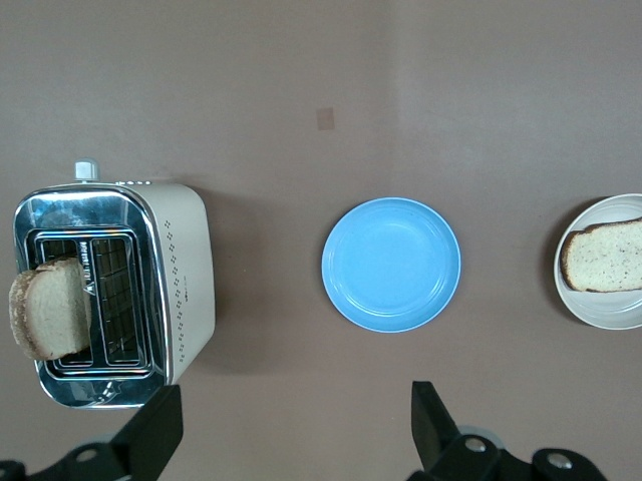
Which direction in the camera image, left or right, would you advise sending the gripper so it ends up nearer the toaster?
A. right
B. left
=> B
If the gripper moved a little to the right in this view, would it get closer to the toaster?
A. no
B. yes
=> A
